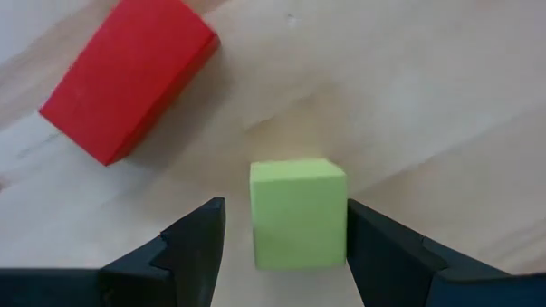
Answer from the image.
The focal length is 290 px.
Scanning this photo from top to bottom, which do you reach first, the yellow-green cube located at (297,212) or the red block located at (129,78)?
The red block.
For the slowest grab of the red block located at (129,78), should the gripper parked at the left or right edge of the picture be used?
Right.
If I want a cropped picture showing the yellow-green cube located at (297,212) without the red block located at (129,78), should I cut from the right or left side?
Left.
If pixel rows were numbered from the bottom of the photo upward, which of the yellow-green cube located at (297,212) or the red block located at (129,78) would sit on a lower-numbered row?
The yellow-green cube.
